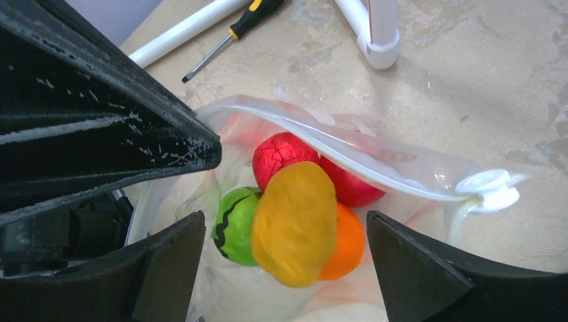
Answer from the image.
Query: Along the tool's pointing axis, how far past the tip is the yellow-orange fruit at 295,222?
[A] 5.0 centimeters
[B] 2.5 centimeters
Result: B
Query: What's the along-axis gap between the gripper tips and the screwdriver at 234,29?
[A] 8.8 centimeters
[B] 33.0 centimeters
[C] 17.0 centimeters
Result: B
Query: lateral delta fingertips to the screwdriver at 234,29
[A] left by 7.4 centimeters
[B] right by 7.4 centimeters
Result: A
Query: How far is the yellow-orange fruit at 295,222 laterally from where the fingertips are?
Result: Right by 0.6 centimeters
